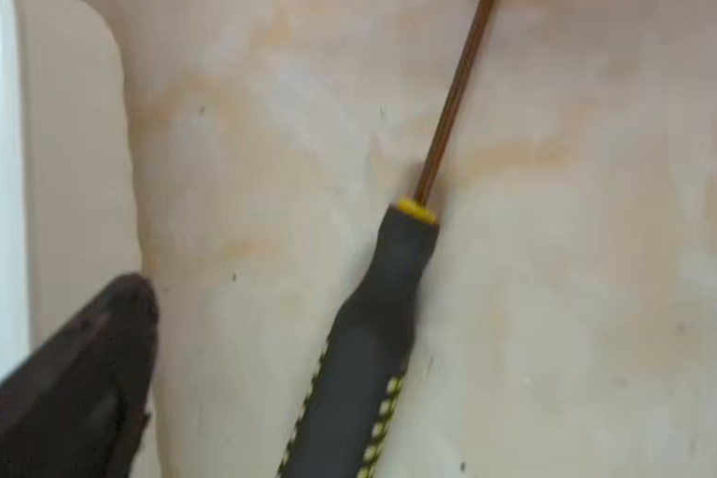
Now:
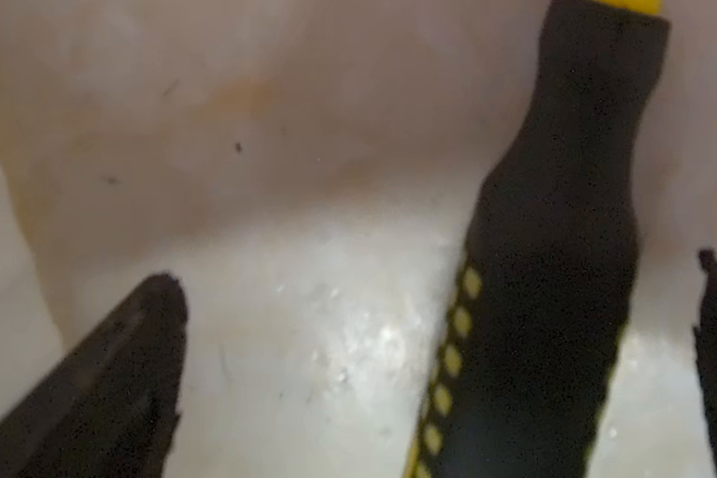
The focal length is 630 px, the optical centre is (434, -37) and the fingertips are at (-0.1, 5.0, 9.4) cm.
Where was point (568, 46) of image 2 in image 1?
[389, 234]
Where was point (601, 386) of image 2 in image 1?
[378, 431]
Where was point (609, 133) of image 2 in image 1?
[401, 279]
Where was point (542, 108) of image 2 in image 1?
[374, 263]
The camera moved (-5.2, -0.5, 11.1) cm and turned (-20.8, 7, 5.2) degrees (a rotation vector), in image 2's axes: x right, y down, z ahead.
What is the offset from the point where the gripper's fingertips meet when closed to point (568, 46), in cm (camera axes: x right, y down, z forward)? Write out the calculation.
In image 1: (389, 234)
Lens distortion: small
With the camera's turn undone = (389, 234) rotated by (20.8, -7, -5.2) degrees = (330, -2)
Shift in x = 330 - 568 = -238 px
Pixels from centre = 330 - 434 = -104 px
Depth = (focal length * move right - pixels from centre * move ahead) / shift = (630 * (-5.2) - (-104) * 11.1) / (-238) = (-3276 - (-1154.4)) / (-238) = -2121.6 / (-238) = 8.9 cm
Right of the camera = (x - centre x) * depth / focal length = (568 - 434) * 8.9 / 630 = 1.9 cm
Down from the camera = (y - centre y) * depth / focal length = (46 - (-37)) * 8.9 / 630 = 1.2 cm
From the fingertips = (right, down, depth) - fingertips = (1.9, 1.2, 8.9) - (-0.1, 5.0, 9.4) = (2.0, -3.8, -0.5) cm
Between the fingers? no
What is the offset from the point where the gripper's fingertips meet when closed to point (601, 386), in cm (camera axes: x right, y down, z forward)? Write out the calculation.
In image 1: (378, 431)
Lens distortion: small
With the camera's turn undone = (378, 431) rotated by (20.8, -7, -5.2) degrees = (342, 151)
Shift in x = 342 - 601 = -259 px
Pixels from centre = 342 - 434 = -92 px
Depth = (focal length * move right - pixels from centre * move ahead) / shift = (630 * (-5.2) - (-92) * 11.1) / (-259) = (-3276 - (-1021.2)) / (-259) = -2254.8 / (-259) = 8.7 cm
Right of the camera: about 2.3 cm
Down from the camera: about 5.5 cm
From the fingertips = (right, down, depth) - fingertips = (2.3, 5.5, 8.7) - (-0.1, 5.0, 9.4) = (2.4, 0.5, -0.7) cm
Between the fingers? maybe
